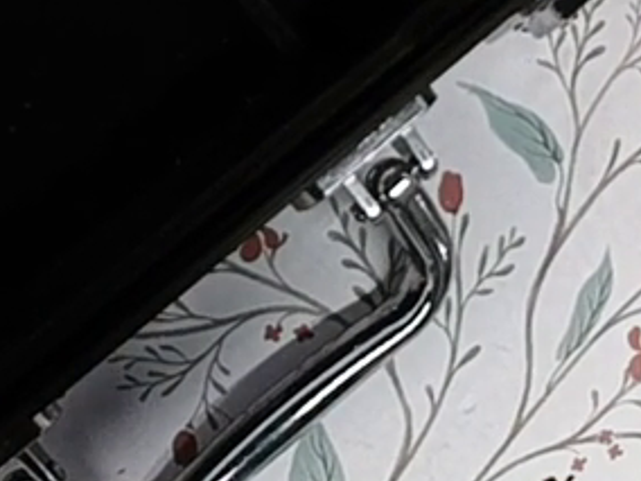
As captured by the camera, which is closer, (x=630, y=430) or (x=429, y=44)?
(x=429, y=44)

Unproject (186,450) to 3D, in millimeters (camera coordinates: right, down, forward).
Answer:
(-29, 46, 164)

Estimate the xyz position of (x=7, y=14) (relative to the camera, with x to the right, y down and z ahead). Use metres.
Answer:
(-0.069, -0.048, 0.154)

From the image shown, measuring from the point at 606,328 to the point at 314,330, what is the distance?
0.072 metres

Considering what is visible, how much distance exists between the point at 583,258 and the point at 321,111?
0.085 m

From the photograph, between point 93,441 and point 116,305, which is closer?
point 116,305

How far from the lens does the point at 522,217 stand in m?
0.178

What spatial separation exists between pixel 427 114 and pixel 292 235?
0.042 metres

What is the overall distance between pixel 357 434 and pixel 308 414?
1.7 cm

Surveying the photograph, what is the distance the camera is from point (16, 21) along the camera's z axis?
155mm

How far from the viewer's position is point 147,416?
6.41 inches

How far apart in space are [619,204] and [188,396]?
0.113 m

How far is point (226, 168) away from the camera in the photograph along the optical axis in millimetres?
129

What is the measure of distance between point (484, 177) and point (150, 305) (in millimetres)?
86

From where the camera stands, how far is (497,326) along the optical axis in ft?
0.578

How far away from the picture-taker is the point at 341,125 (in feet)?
0.443

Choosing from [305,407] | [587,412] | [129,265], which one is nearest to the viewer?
[129,265]

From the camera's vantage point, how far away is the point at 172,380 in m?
0.164

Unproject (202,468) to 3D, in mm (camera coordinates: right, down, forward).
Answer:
(-25, 48, 157)

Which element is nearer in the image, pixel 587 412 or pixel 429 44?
pixel 429 44

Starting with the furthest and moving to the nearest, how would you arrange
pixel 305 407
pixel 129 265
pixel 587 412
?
pixel 587 412, pixel 305 407, pixel 129 265

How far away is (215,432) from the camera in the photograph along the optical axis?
0.165m

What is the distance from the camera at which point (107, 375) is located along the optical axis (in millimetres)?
162
